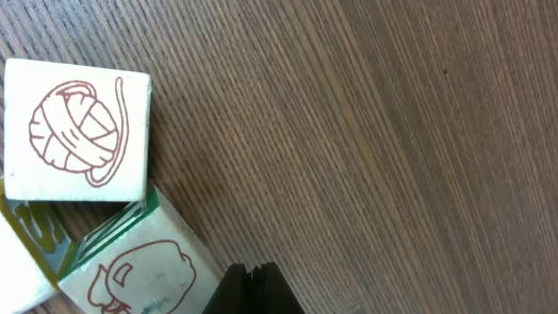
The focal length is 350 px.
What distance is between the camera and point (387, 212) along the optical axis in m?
0.144

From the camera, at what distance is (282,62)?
12.0cm

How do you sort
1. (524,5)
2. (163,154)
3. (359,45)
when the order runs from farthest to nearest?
(524,5)
(359,45)
(163,154)

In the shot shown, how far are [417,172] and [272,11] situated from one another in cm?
8.8

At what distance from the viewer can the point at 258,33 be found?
0.115 meters

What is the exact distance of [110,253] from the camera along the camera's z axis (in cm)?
8.0

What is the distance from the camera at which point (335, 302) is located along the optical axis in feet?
0.459

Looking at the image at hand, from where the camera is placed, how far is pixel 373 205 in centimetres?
14.1

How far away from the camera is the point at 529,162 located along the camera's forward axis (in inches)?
6.79

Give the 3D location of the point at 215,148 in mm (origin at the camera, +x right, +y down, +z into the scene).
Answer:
(-21, -3, 114)

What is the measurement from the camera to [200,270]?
0.289 ft

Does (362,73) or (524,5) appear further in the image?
(524,5)

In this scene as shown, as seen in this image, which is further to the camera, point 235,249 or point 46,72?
point 235,249

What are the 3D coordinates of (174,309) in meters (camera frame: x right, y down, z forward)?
(-0.027, 0.040, 0.087)

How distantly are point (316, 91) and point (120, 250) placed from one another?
83 millimetres

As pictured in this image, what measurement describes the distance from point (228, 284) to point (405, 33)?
114 mm

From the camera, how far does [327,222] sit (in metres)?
0.134

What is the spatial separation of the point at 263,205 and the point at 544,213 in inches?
5.95

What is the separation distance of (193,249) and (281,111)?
57 mm

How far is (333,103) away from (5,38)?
103 millimetres

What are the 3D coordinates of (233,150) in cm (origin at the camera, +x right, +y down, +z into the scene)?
(-1.5, -0.2, 11.7)

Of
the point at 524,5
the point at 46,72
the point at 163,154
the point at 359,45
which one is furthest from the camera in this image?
the point at 524,5

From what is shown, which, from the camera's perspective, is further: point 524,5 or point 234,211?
point 524,5
